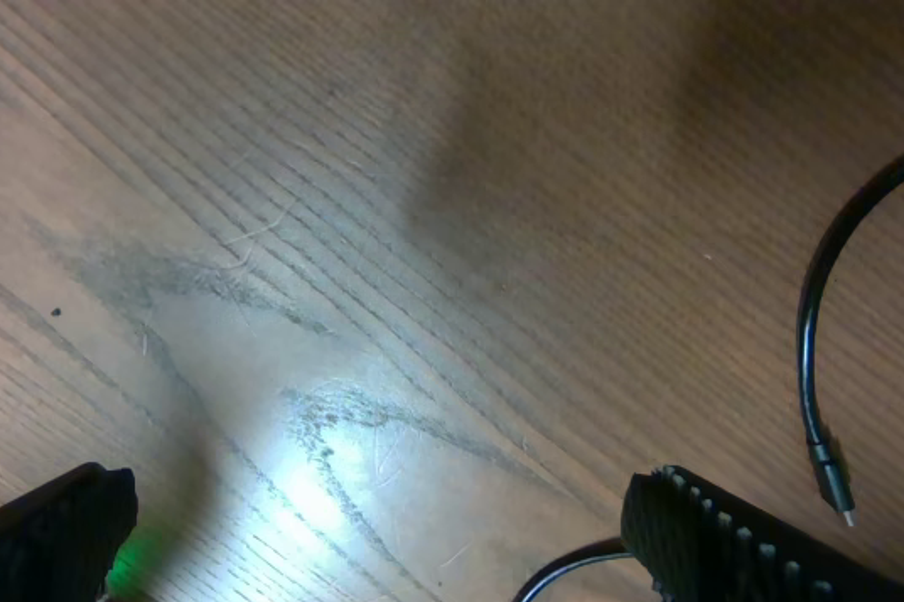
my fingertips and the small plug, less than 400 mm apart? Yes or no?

Yes.

